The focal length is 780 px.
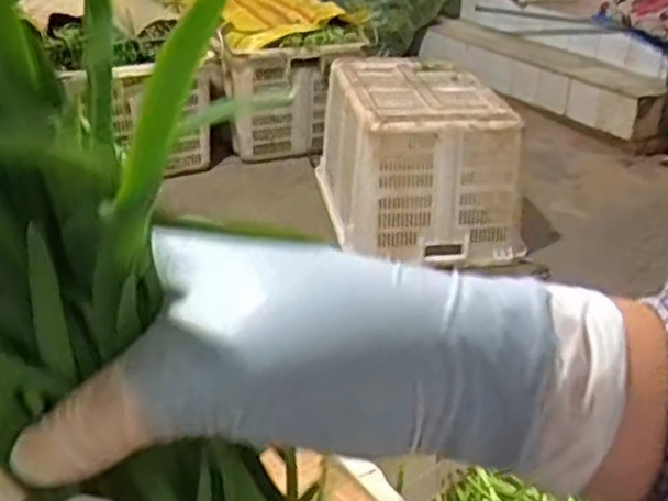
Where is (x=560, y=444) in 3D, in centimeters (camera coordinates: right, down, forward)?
(6.4, 5.5, 21.8)

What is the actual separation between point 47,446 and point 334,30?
2.127 meters

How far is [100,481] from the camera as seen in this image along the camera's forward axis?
21.9 cm

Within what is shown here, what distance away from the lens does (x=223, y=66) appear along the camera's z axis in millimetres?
2155

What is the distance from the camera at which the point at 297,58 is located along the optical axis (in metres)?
2.157

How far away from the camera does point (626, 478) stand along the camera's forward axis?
0.233 meters

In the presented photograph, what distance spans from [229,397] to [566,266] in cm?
171.4

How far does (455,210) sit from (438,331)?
1.539m

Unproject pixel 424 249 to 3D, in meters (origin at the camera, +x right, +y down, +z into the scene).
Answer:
(0.205, -0.001, 1.757)

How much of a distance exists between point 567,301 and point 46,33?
6.425 ft

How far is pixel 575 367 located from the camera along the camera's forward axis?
0.700 ft

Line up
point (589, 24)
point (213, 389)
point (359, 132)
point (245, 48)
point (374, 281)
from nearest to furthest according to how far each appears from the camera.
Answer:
point (213, 389) → point (374, 281) → point (359, 132) → point (245, 48) → point (589, 24)

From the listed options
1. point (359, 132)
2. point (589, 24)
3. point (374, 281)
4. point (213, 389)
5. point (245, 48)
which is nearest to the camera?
point (213, 389)

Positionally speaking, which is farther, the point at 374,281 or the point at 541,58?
the point at 541,58

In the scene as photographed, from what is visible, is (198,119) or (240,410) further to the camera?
(198,119)

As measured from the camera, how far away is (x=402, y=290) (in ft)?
0.695

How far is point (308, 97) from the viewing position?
222.9 cm

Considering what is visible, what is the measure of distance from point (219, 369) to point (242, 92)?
2.051 metres

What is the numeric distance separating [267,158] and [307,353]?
2141 millimetres

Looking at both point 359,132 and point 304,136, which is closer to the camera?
point 359,132

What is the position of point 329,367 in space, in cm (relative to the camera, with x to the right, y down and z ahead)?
(-0.1, 2.9, 19.5)

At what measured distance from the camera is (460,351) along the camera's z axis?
8.16 inches

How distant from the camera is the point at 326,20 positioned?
2.218 metres
